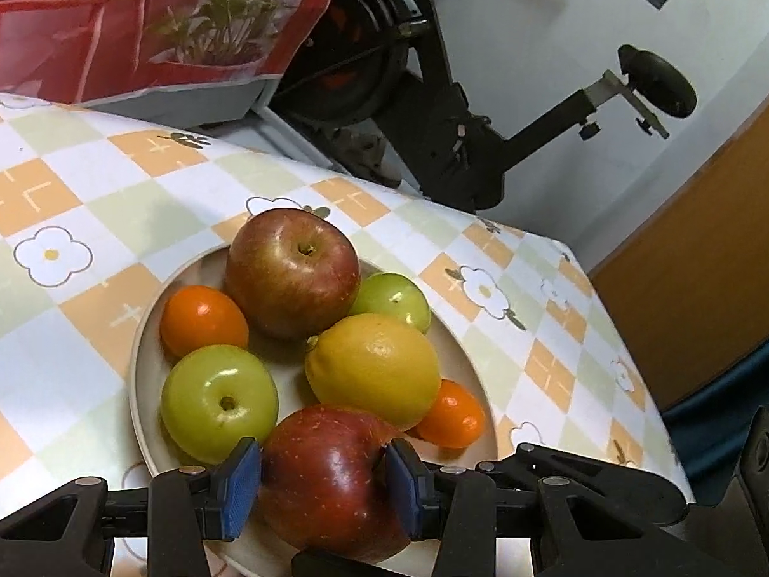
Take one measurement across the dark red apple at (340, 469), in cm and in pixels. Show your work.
Real size ≈ 4.7 cm
Endpoints: (328, 550), (349, 410)
Size in pixels = √((349 − 328)² + (550 − 410)²) = 142 px
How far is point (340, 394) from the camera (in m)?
0.213
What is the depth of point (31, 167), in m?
0.245
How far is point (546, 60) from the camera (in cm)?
105.4
